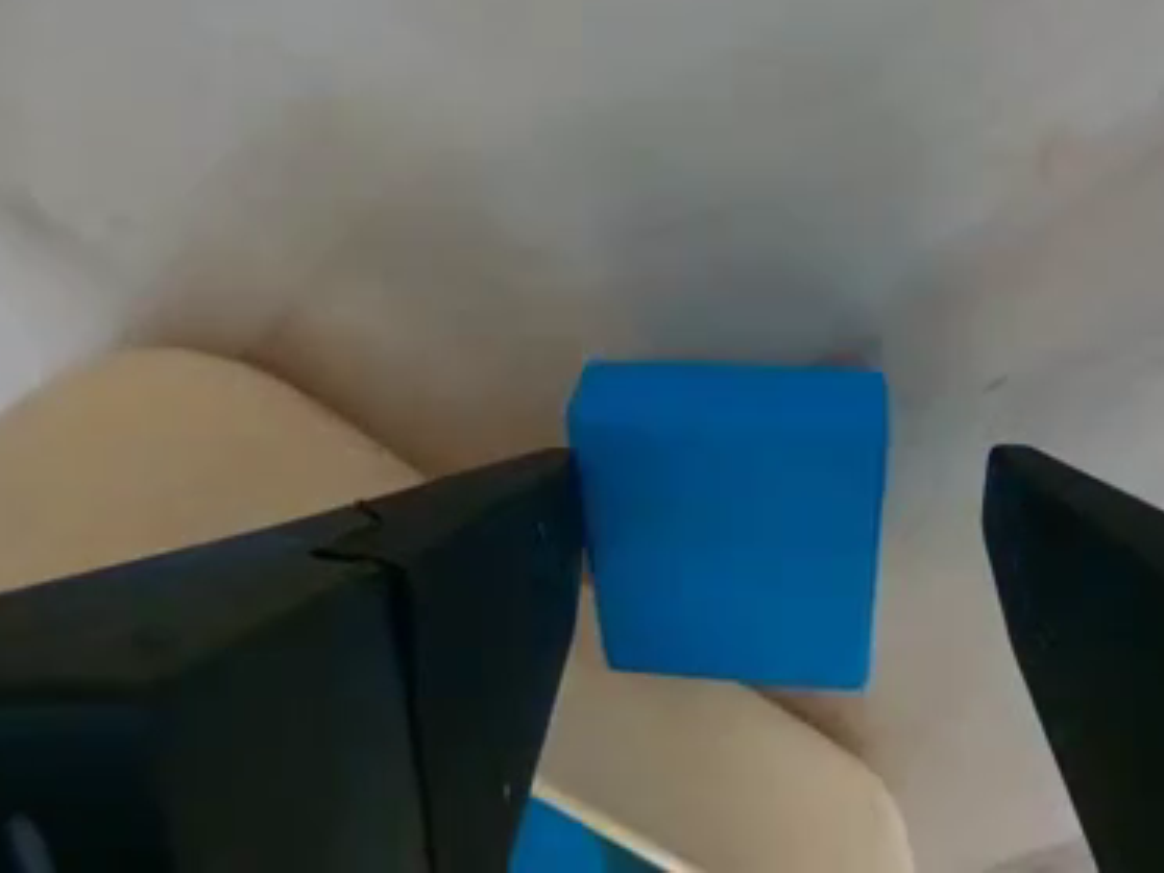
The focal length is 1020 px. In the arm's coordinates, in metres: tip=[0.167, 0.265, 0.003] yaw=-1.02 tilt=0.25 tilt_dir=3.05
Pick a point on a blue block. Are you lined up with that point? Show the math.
Blue block: at (727, 449)
Going straight down, the gripper lands at: (785, 496)
Error right in the picture: about -0.006 m
Error up in the picture: about 0.012 m
Picture right, in the arm's axes = (cos(yaw), sin(yaw)) = (cos(-1.02), sin(-1.02)) = (0.523, -0.852)
Picture up, in the arm's axes = (-sin(yaw), cos(yaw)) = (0.852, 0.523)
Move = error right * picture right + error up * picture up = -0.006 * (0.523, -0.852) + 0.012 * (0.852, 0.523) = (0.007, 0.011) m
Target = tip + move = (0.167, 0.265) + (0.007, 0.011) = (0.174, 0.276) m
Distance to move = sqrt(0.007^2 + 0.011^2) = 0.013 m
Lined up (within 0.02 m)? 0.013 < 0.02, so yes
